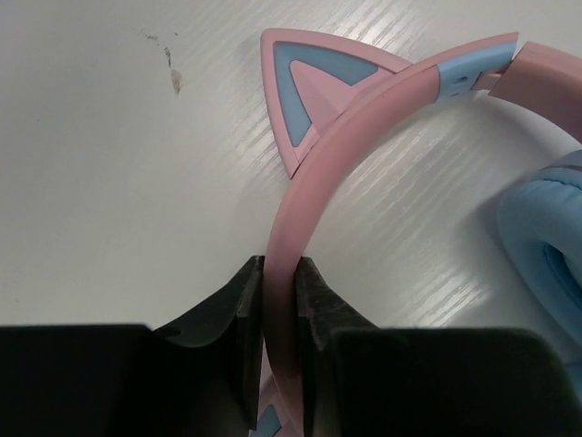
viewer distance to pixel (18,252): 15.2 centimeters
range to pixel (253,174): 14.3 centimeters
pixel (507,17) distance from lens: 13.2 centimeters
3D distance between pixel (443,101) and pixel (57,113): 15.2 centimeters
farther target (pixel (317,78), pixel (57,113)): pixel (57,113)
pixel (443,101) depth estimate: 13.7 centimeters
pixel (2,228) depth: 15.1 centimeters
